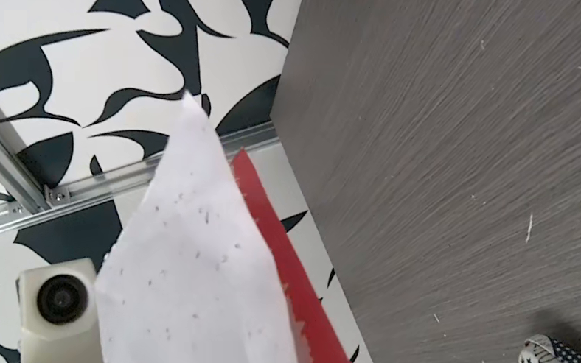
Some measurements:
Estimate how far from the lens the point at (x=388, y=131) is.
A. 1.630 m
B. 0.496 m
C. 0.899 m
B. 0.496 m
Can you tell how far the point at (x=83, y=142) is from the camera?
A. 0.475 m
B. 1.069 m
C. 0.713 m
C. 0.713 m
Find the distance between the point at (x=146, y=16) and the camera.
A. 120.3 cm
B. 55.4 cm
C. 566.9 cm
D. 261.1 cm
B. 55.4 cm
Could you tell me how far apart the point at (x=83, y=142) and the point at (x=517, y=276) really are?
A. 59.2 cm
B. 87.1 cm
A. 59.2 cm
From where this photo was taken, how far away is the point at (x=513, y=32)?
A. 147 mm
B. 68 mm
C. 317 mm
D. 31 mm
C. 317 mm
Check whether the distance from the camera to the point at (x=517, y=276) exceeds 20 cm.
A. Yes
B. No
A. Yes
